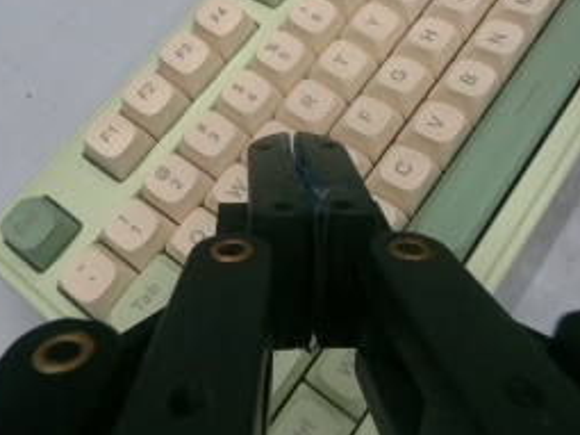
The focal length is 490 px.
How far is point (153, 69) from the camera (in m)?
0.17
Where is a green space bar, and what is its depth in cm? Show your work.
Position in the image: (456, 212)
Endpoints: (501, 94), (548, 126)
Span in the image = sqrt((548 - 501)**2 + (126 - 94)**2) = 57 px
Actual span ~ 1.7 cm
Depth = focal length * actual span / span in the image = 490 * 1.7 / 57 = 14.6 cm
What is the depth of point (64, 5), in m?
0.25
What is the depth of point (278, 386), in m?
0.13
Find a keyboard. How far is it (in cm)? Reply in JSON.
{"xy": [437, 48], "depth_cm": 16.1}
